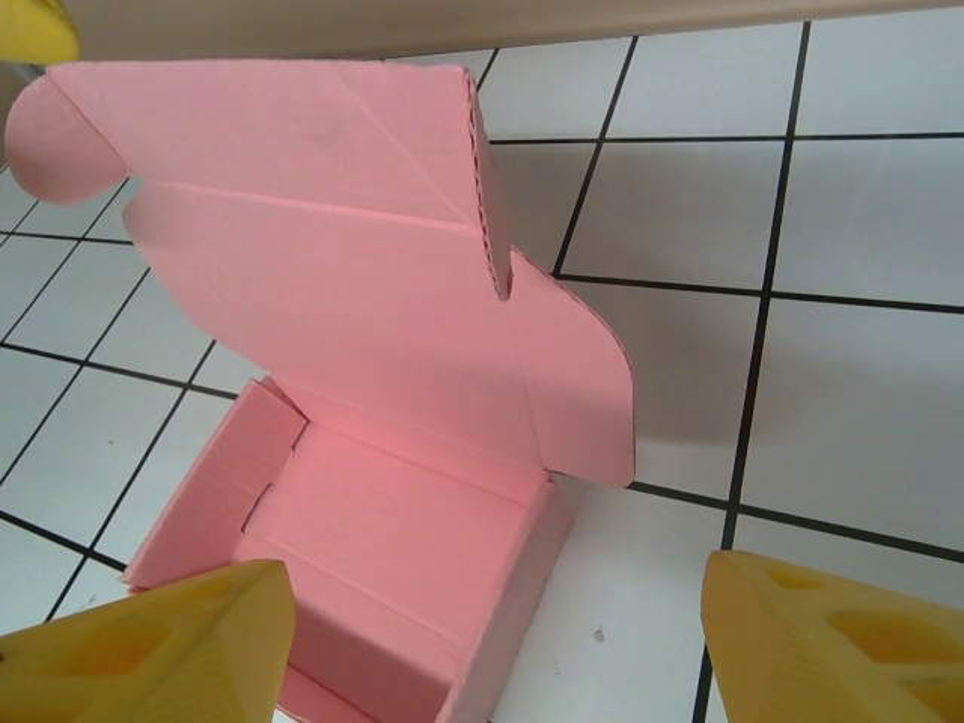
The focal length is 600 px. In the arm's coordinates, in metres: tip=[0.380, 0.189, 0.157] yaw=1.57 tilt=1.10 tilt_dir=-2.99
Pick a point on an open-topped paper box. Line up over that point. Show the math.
Open-topped paper box: pixel (320, 214)
Spot straight below the gripper: (612, 692)
Offset right in the picture ≈ -0.042 m
Offset up in the picture ≈ 0.094 m
Picture right, in the arm's axes = (cos(yaw), sin(yaw)) = (cos(1.57), sin(1.57)) = (0.001, 1.000)
Picture up, in the arm's axes = (-sin(yaw), cos(yaw)) = (-1.000, 0.001)
Move = offset right * picture right + offset up * picture up = -0.042 * (0.001, 1.000) + 0.094 * (-1.000, 0.001) = (-0.094, -0.042) m
Target = tip + move = (0.380, 0.189) + (-0.094, -0.042) = (0.286, 0.147) m
Distance to move = sqrt((-0.094)^2 + (-0.042)^2) = 0.103 m
Lined up before the move (within 0.02 m)? 0.103 >= 0.02, so no
